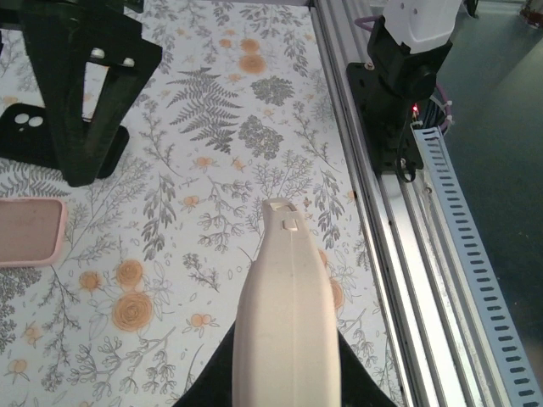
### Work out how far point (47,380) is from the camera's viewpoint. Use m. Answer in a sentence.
The depth of point (47,380) is 0.334 metres.

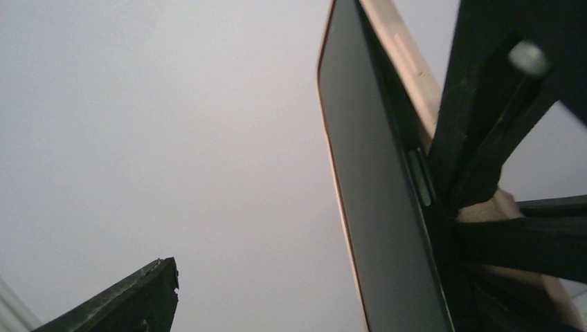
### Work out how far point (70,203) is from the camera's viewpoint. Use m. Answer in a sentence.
The depth of point (70,203) is 0.449 metres.

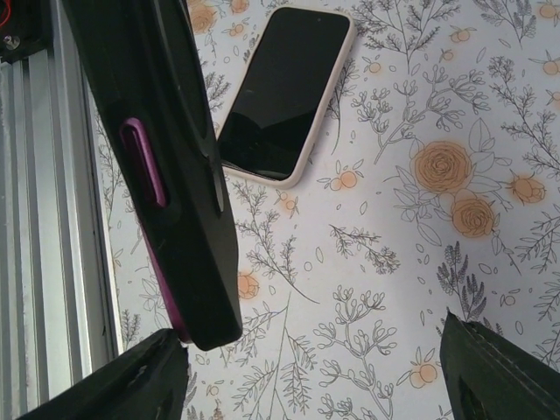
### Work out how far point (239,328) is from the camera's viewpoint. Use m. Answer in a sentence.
The depth of point (239,328) is 0.098 metres.

